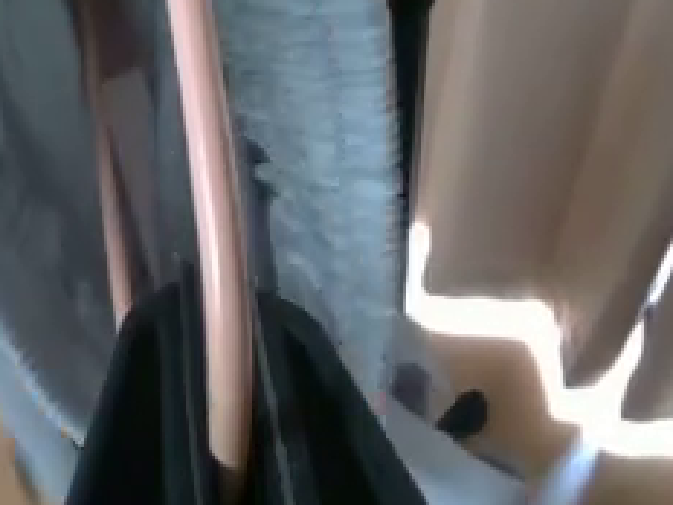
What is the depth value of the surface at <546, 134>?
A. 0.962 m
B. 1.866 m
A
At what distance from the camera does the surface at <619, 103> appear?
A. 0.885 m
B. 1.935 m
A
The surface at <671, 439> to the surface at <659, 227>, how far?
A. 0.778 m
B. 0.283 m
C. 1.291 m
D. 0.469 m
B
